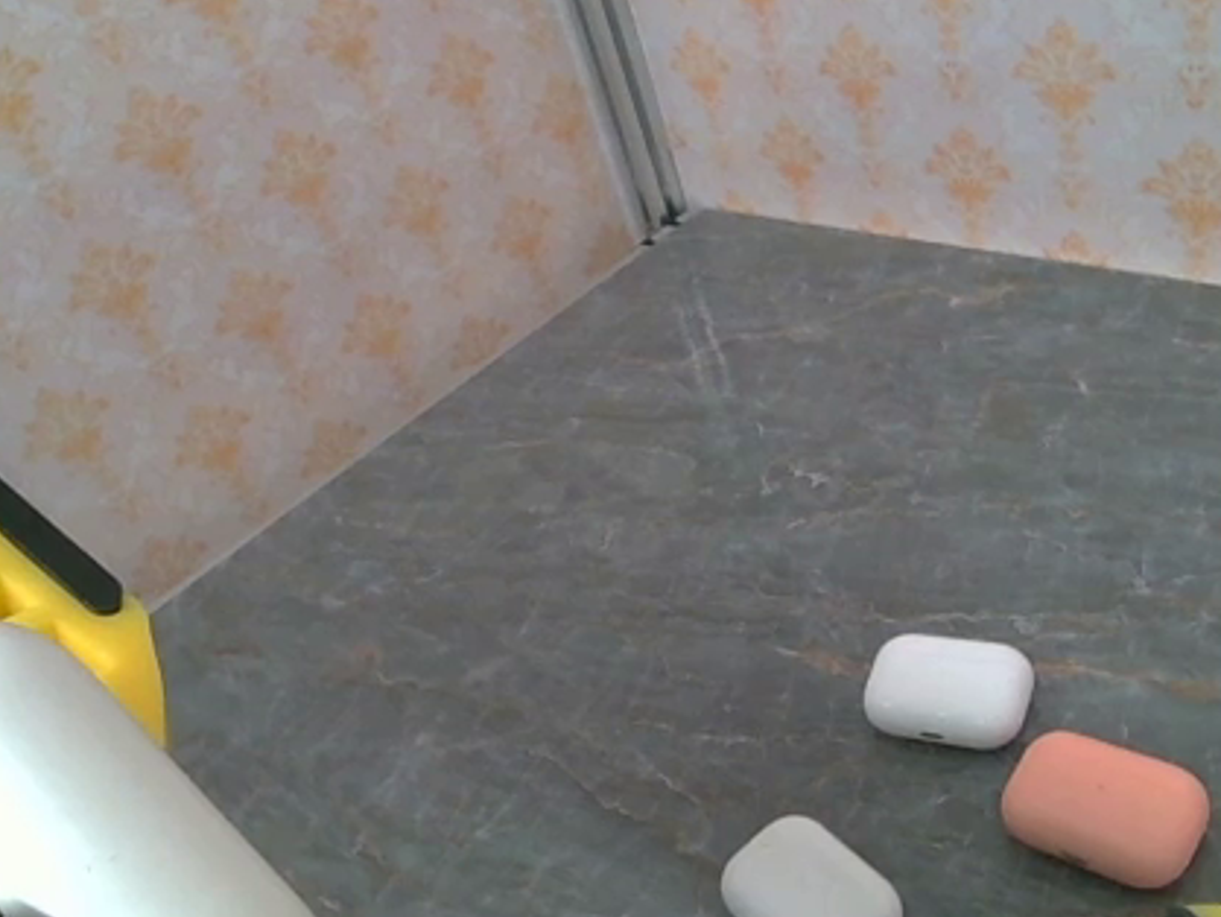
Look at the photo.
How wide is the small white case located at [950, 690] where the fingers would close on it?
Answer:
~4.2 cm.
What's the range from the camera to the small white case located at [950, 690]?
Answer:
~42.3 cm.
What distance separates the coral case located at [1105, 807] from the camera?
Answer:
~36.7 cm.
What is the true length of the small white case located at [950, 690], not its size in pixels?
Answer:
~5.9 cm.
